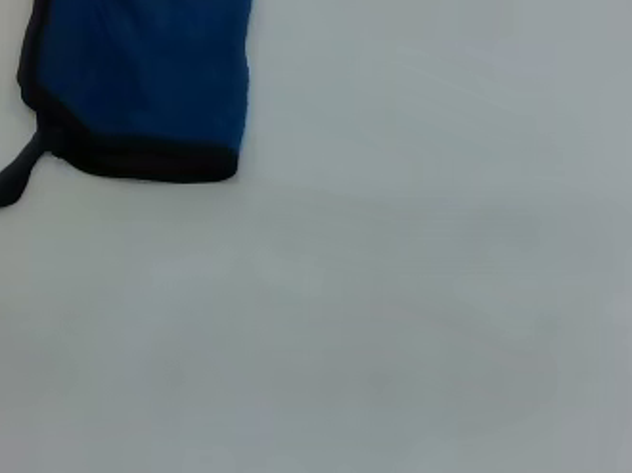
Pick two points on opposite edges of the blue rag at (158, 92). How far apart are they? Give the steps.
Actual size: about 10.9 cm
Endpoints: (18, 82), (246, 99)
Size in pixels = sqrt((246 - 18)^2 + (99 - 82)^2) = 229 px
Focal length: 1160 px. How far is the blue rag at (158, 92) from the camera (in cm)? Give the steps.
Depth = focal length * actual size / size in pixels = 1160 * 10.9 / 229 = 55.2 cm
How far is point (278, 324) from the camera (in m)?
0.508
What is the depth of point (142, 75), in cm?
55.4
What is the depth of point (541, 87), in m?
0.571
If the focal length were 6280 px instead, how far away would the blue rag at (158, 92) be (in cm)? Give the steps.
Depth = focal length * actual size / size in pixels = 6280 * 10.9 / 229 = 298.9 cm
